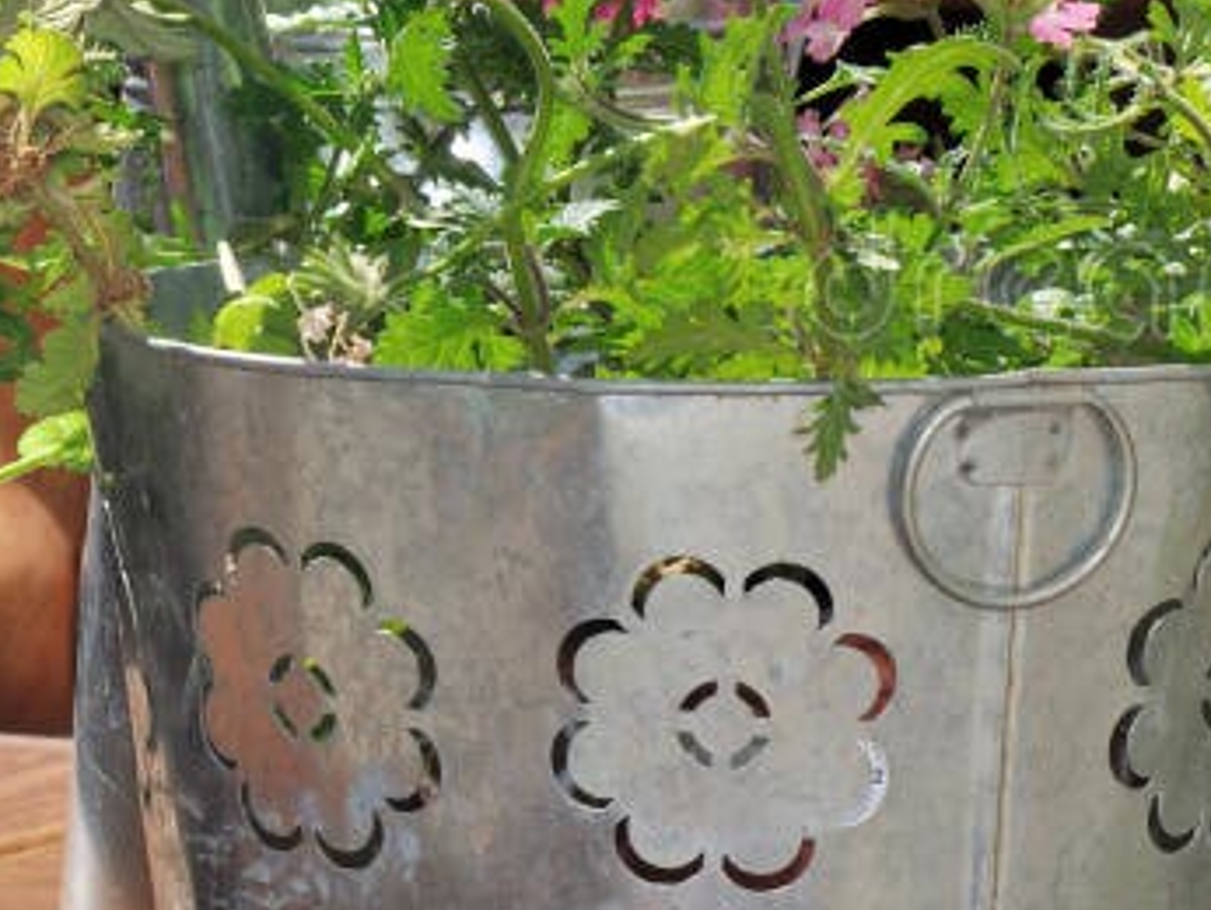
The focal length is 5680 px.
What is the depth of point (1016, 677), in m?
0.928
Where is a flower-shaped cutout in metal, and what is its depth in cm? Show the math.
Location: (313, 698)
Edge pixels: (257, 530), (365, 862)
Size in pixels = sqrt((365 - 257)**2 + (862 - 530)**2) = 349 px
Physical size ~ 5.7 cm
Depth = focal length * physical size / size in pixels = 5680 * 5.7 / 349 = 92.8 cm
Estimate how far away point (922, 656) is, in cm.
92.3
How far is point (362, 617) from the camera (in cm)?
92.8
